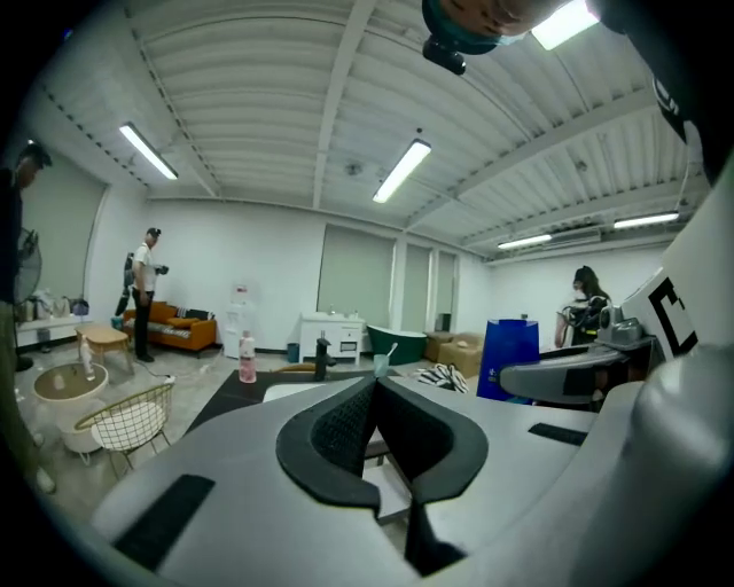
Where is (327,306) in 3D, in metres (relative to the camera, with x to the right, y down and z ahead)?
(-0.779, 0.262, 3.148)

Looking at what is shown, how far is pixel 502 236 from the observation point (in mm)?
2927

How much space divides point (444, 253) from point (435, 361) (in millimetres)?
2614

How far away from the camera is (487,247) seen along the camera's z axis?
3883 millimetres

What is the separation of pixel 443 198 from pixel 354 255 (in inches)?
74.21

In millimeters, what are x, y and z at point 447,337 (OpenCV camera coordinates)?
(1460, 839, 2994)

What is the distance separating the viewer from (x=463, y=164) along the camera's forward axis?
1681 mm

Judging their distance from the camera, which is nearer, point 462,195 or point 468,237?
point 462,195

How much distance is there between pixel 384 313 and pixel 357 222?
1.953m

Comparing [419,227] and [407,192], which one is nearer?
[407,192]

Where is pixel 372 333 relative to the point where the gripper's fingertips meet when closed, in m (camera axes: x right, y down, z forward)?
(0.041, 0.641, 2.796)

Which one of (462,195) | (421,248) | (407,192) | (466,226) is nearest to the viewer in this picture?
(462,195)

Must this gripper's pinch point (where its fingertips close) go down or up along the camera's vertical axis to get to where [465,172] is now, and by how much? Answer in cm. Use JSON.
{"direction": "up", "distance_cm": 162.5}

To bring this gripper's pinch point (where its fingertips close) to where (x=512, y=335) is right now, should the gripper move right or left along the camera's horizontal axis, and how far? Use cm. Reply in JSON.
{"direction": "right", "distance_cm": 11.9}

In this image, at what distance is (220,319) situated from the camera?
246.3 cm

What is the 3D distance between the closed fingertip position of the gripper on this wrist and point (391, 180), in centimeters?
216.9

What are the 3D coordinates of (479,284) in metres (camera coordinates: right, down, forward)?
(3.063, -0.215, 4.304)

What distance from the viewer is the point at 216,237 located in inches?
95.55

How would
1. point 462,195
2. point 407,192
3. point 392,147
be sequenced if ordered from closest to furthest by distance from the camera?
point 392,147
point 462,195
point 407,192

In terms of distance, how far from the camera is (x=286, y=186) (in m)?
2.408

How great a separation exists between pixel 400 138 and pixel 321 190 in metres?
1.563

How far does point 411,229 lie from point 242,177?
3.183m

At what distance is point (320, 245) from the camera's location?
3.118m

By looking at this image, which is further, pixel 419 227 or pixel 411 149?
pixel 419 227

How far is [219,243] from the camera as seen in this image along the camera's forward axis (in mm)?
2454

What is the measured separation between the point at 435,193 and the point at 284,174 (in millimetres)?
2306

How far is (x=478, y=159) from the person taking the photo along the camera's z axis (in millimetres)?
1544
